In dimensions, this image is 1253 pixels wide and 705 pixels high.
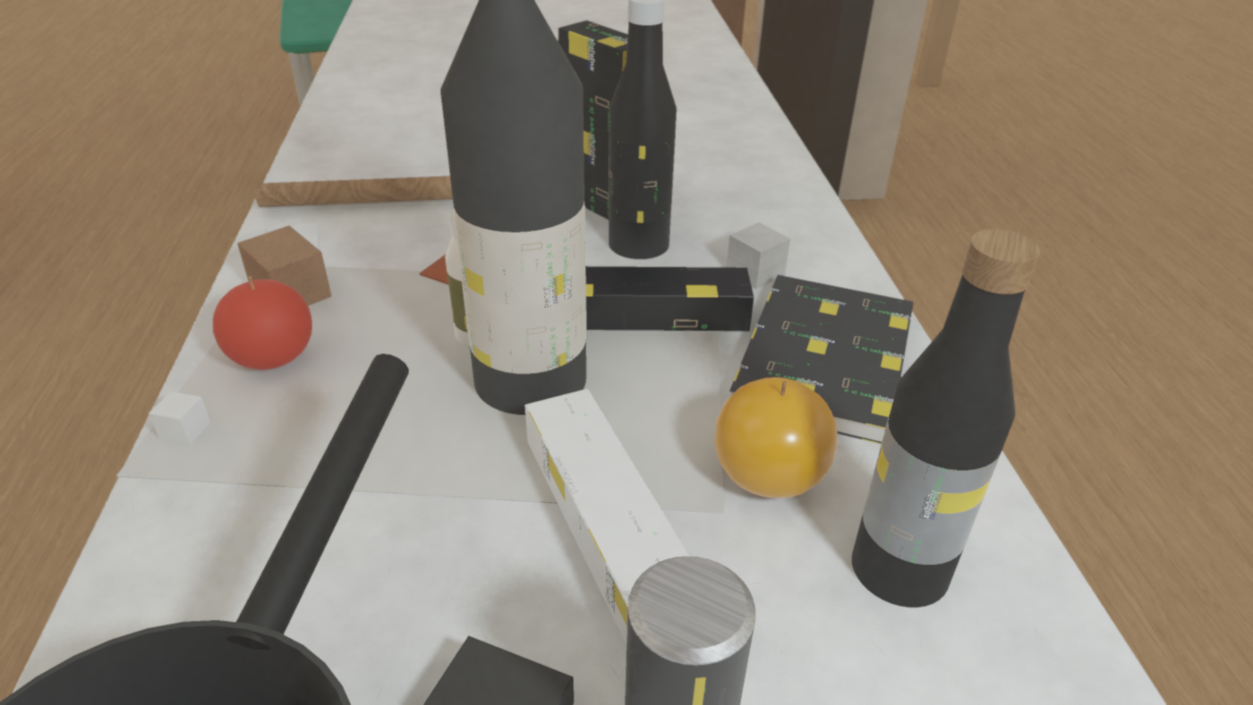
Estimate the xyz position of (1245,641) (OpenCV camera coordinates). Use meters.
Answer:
(0.964, 0.451, 1.351)

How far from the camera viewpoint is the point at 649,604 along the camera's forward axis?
1.166ft

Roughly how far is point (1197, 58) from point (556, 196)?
13.117 ft

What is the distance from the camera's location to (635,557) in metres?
0.495

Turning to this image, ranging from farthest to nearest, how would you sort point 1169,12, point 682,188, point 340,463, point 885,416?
point 1169,12 > point 682,188 > point 885,416 > point 340,463

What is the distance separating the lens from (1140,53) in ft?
11.803

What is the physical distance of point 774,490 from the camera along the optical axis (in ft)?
1.812

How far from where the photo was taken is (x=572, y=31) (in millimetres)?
808

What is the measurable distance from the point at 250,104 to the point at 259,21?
969 millimetres

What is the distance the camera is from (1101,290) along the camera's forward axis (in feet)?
7.048

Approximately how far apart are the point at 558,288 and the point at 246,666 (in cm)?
29.5

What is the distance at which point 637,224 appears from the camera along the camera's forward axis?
2.636ft

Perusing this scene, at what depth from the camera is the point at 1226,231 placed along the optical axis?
2.399 m

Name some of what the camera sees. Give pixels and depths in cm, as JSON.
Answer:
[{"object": "box", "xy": [600, 496], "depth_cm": 53.3}]

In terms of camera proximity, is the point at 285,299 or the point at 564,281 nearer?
the point at 564,281

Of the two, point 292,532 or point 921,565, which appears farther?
point 921,565

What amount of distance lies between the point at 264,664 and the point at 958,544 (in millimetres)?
366

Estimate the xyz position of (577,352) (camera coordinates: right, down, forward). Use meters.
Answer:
(-0.036, 0.000, 0.638)
